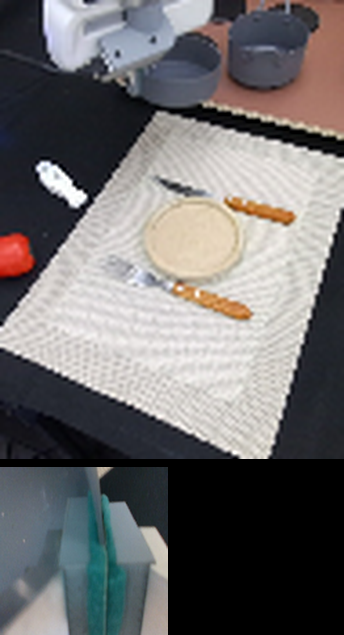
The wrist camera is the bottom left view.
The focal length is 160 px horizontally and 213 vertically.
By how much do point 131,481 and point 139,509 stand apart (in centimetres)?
2.4

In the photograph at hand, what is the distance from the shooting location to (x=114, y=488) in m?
0.17

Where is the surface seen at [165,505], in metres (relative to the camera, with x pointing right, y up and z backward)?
(0.086, 0.037, -0.169)

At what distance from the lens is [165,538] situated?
18.2cm

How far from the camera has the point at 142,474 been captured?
6.35 inches

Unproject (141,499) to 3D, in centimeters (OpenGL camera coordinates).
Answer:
(6.0, 4.2, -16.9)

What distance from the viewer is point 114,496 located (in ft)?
0.56

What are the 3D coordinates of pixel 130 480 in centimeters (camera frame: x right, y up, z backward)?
(4.8, 5.5, -16.5)

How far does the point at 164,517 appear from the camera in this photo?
0.570 feet

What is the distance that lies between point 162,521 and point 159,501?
17 mm

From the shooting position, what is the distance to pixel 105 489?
16.6 cm

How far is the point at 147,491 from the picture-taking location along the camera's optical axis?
166 millimetres

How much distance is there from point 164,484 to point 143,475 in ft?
0.07

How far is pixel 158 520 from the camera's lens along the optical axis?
0.17m

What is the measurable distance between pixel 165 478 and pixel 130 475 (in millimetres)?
34

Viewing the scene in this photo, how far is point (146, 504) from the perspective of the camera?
0.559 feet

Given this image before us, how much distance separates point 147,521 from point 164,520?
0.059 feet
